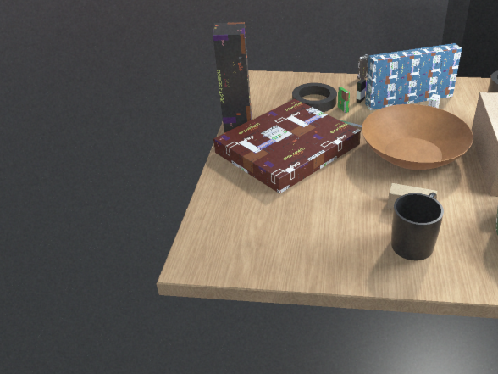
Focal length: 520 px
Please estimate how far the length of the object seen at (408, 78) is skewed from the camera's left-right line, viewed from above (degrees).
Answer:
13
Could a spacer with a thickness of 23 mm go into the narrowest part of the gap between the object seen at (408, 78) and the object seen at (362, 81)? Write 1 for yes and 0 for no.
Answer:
0
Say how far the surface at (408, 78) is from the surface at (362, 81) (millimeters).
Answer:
106
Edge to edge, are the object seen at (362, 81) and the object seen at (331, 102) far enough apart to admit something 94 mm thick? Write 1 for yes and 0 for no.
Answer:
0
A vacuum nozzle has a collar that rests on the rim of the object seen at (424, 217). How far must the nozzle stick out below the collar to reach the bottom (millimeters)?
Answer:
79
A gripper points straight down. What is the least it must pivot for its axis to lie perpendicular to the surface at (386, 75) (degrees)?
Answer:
90
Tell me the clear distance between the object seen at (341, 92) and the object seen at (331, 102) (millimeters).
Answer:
7
